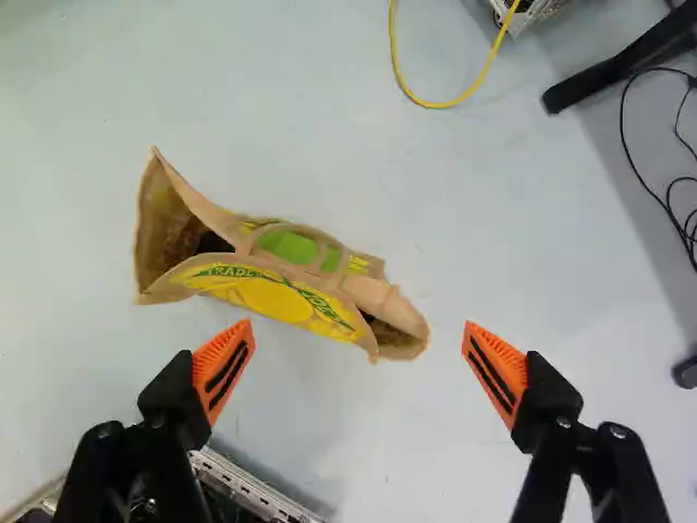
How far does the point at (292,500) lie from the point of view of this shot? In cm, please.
The camera is 60.9 cm from the point at (292,500).
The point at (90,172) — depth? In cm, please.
I'd estimate 63.3 cm.
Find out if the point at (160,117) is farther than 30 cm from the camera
Yes
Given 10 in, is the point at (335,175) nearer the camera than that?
No
